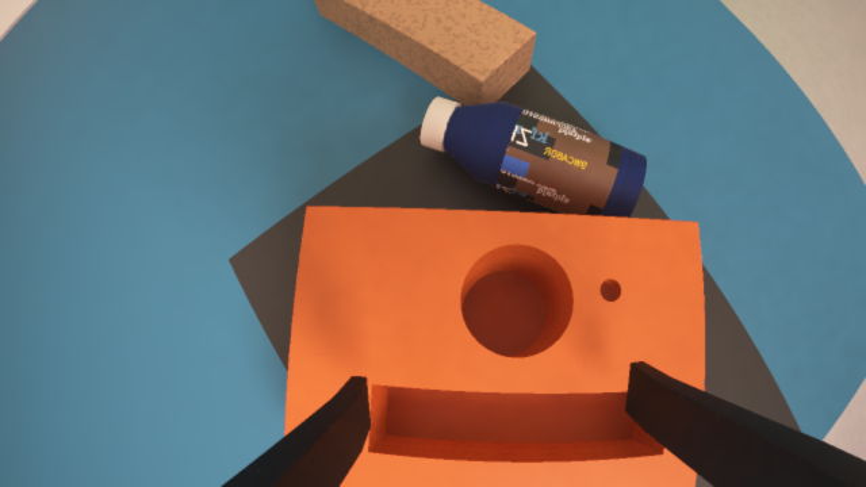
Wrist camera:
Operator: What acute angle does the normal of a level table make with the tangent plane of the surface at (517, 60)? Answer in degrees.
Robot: 1 degree
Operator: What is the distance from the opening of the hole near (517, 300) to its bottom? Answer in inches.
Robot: 2.3 inches
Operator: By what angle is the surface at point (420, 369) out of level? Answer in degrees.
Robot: 0 degrees
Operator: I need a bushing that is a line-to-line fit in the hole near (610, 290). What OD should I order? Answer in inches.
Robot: 0.4 inches
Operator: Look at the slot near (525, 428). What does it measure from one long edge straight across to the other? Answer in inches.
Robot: 1.1 inches
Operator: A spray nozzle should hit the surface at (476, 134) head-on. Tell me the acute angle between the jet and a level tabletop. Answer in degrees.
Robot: 55 degrees
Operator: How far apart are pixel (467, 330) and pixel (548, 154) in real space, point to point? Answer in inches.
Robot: 3.9 inches
